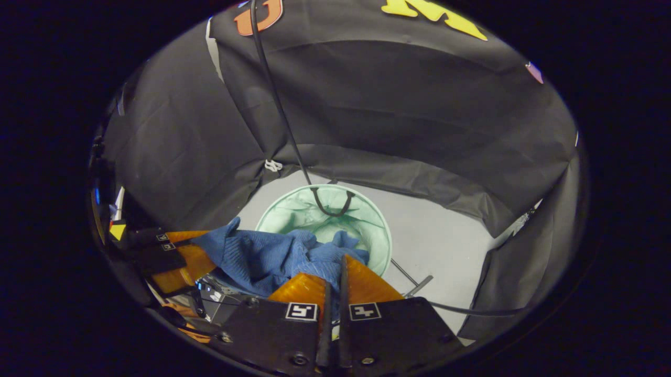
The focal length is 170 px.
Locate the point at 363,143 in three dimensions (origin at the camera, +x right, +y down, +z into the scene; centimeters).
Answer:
(12.8, -27.2, 76.4)

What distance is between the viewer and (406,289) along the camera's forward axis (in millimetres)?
661

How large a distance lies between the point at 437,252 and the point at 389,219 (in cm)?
35.6

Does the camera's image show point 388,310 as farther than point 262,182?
No

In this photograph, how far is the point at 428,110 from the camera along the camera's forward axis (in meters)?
0.46

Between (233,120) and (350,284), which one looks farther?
(233,120)

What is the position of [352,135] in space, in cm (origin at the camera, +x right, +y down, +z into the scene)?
(7.0, -30.6, 74.2)

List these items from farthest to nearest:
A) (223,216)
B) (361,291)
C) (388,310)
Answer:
(223,216) → (361,291) → (388,310)

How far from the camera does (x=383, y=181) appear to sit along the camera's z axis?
91.0cm

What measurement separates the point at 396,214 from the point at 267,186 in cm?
87.4

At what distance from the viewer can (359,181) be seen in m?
0.96

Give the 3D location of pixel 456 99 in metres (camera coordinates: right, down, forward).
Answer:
(0.406, -0.361, 0.362)

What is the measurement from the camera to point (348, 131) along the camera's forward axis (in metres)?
0.72

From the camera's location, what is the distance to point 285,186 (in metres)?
1.06

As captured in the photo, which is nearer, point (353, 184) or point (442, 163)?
point (442, 163)

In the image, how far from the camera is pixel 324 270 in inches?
4.43

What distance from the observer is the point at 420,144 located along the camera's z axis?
2.081 ft

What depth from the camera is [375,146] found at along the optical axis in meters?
0.76

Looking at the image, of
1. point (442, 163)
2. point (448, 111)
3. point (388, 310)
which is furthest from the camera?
point (442, 163)

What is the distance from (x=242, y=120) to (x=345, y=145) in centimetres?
62.2

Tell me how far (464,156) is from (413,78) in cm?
45.3

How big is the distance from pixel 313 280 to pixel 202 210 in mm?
1229

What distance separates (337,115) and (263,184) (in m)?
0.77
